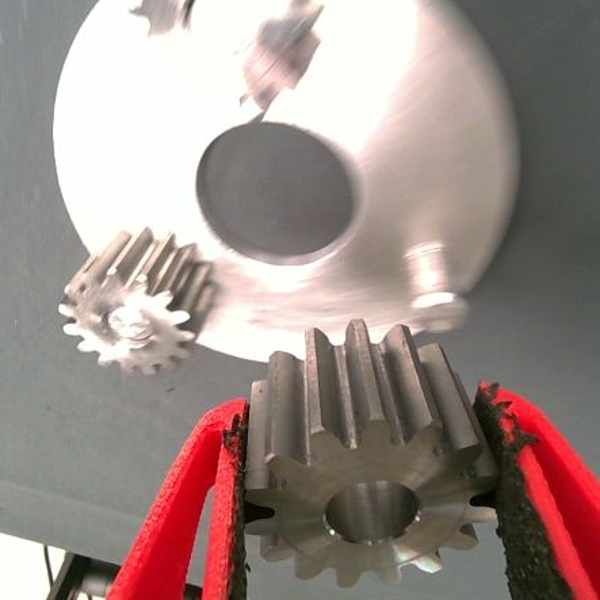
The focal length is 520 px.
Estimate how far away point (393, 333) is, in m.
0.10
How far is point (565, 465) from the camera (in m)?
0.07
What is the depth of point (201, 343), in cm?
19.4
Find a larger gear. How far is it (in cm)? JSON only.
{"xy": [369, 451], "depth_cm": 7.8}
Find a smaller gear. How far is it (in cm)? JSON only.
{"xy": [137, 301], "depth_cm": 15.2}
